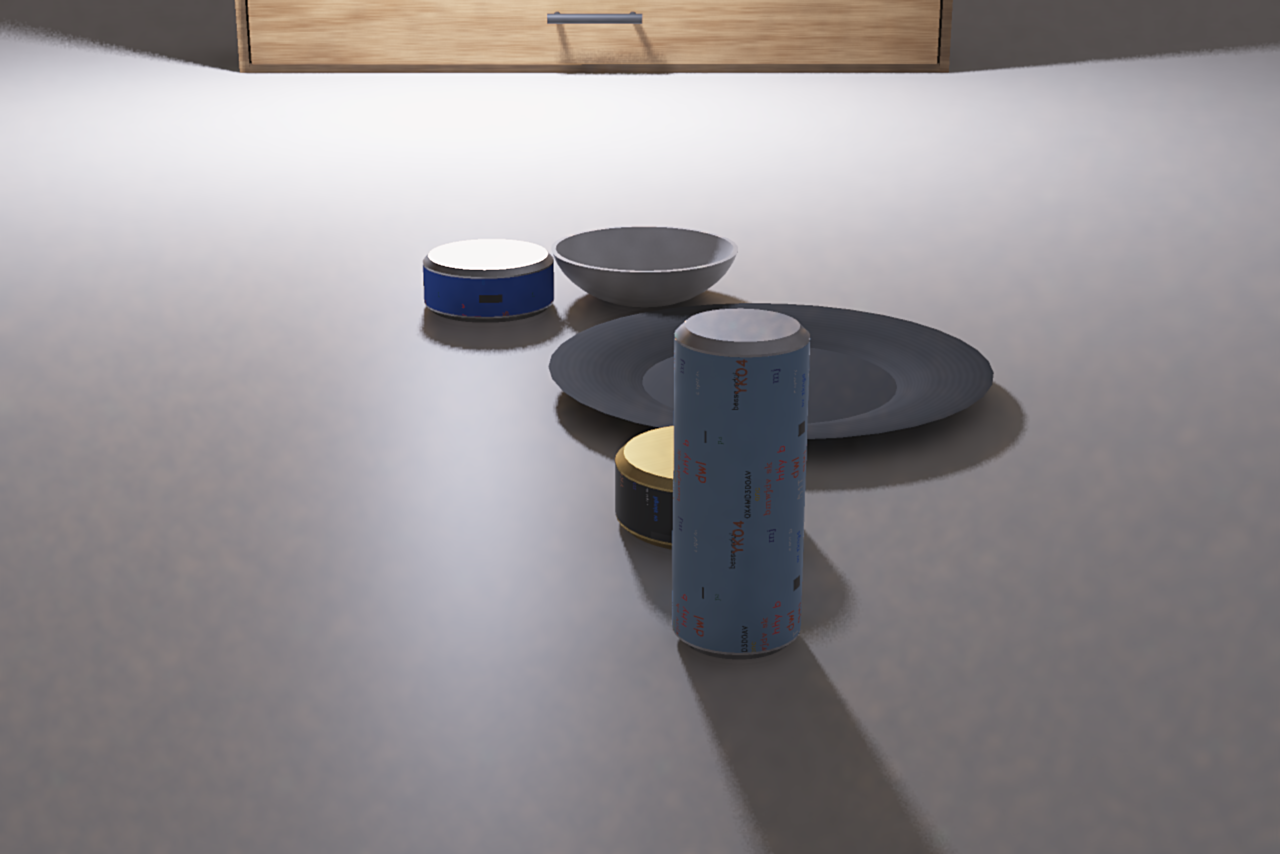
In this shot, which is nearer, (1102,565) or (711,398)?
(711,398)

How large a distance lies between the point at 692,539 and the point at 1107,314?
569mm

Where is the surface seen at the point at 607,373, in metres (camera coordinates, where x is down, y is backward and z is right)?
(-0.030, -1.097, -0.018)

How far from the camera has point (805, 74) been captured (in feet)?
6.999

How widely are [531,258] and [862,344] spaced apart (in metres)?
0.227

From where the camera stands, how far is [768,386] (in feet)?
2.423

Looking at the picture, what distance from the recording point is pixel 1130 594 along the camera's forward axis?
840 millimetres

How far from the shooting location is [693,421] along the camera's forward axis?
750 mm

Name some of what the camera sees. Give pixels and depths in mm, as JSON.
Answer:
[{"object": "bowl", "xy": [644, 256], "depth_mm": 1327}, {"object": "plate", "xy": [846, 368], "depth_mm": 1127}]

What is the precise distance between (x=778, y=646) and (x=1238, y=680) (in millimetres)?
182

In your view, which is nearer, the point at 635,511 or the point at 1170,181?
the point at 635,511

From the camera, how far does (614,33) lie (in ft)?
6.932

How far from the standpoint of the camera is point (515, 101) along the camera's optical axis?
1.972 meters

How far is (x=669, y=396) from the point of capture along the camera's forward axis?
42.46 inches

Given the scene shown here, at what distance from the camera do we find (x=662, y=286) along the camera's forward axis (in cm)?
122.8

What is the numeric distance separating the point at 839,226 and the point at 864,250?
74 millimetres

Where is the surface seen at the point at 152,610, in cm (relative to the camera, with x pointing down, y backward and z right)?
(7.8, -82.3, -20.7)

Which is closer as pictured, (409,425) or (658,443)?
(658,443)
